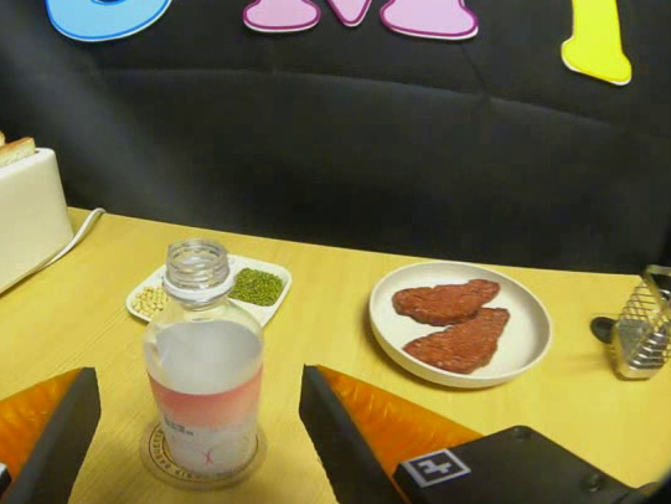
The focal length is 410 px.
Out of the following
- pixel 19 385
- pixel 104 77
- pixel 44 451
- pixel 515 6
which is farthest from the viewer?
pixel 104 77

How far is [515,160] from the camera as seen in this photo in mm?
562

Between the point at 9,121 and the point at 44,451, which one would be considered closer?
the point at 44,451

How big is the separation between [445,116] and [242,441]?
518 millimetres

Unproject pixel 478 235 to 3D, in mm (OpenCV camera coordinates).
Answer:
(232, -24, 627)

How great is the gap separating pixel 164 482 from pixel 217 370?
140 millimetres

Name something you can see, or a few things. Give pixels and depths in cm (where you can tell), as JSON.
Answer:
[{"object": "bottle", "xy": [204, 368], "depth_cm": 14.9}, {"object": "round coaster", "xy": [186, 477], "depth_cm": 21.0}, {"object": "white round plate", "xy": [522, 343], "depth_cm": 37.0}, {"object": "wire holder", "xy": [650, 324]}, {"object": "small white rectangular dish", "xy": [272, 268], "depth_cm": 43.1}]

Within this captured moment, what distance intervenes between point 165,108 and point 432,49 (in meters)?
0.417

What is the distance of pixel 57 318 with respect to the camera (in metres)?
0.353

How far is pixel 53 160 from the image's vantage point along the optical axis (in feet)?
1.353

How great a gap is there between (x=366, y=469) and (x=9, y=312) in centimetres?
45.6

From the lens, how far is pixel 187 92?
1.763 ft

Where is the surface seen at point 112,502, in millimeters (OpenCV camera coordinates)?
(-119, 192, 184)

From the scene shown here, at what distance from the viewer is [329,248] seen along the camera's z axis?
1.634ft

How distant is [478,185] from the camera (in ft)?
1.922

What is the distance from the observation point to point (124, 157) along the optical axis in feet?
1.960

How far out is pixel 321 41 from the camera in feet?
1.614

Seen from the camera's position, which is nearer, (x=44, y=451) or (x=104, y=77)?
(x=44, y=451)
